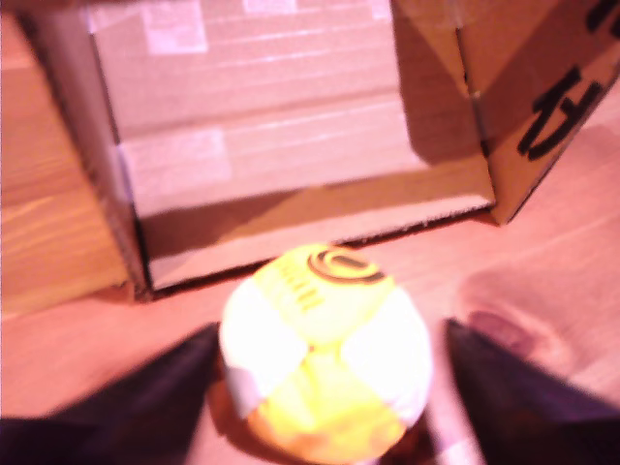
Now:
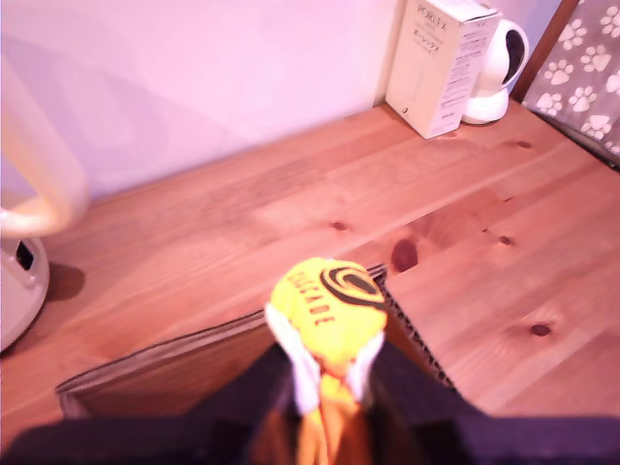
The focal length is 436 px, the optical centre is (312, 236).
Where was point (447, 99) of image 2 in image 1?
out of view
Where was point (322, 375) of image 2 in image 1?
moved
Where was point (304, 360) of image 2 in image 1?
moved
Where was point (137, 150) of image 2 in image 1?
out of view
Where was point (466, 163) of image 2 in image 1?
out of view
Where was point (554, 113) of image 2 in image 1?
out of view
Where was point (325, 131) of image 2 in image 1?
out of view
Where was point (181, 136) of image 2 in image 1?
out of view
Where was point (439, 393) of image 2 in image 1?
on the gripper
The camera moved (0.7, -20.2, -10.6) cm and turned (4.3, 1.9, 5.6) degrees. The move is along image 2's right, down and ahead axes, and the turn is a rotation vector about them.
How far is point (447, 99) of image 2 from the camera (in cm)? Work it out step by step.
Match in image 1: out of view, so can't triangulate
Depth ≈ 52.3 cm
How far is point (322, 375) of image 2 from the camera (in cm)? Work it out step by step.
Match in image 1: it moved, so can't triangulate
Depth ≈ 9.9 cm
